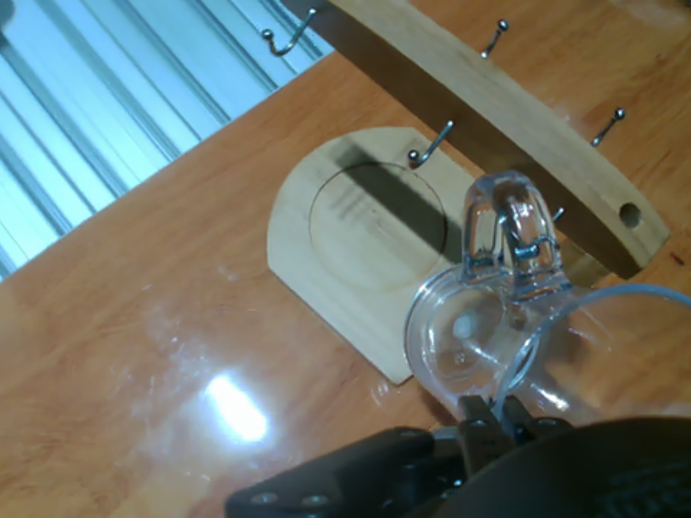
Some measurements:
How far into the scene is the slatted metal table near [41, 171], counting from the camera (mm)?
Around 474 mm.
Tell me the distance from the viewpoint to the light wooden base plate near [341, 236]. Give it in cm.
Around 45.6 cm.
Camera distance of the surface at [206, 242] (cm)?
Around 46.0 cm.
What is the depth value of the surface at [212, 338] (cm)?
Around 44.0 cm.
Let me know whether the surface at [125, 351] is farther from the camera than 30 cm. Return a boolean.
True
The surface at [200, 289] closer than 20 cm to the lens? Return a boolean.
False
